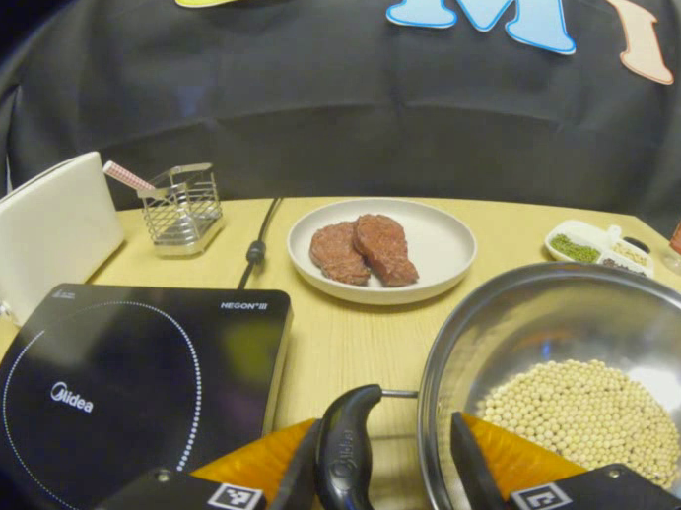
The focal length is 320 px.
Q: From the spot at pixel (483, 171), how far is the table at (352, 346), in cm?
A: About 47.4 centimeters
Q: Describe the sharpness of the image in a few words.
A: Slightly soft and grainy
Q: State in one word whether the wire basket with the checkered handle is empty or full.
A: Empty
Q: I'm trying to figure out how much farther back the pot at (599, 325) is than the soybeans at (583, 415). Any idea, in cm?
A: About 4.2 centimeters
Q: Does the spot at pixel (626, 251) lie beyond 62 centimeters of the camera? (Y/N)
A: N
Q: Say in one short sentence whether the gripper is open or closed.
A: The gripper is open.
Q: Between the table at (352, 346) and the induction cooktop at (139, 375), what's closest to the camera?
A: The induction cooktop
